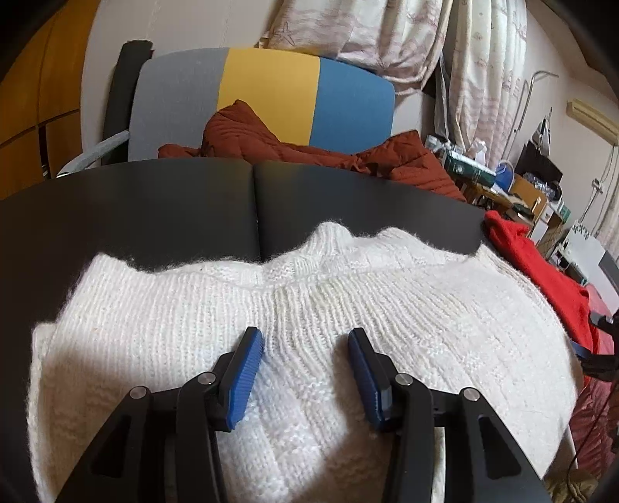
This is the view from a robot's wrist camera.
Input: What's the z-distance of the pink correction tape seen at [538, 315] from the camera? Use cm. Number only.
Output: Not in view
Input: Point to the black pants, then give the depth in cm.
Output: No black pants in this image
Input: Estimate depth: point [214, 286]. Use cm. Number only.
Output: 15.0
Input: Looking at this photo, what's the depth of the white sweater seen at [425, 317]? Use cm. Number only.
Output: 14.3
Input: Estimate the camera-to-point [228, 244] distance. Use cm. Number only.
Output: 22.4
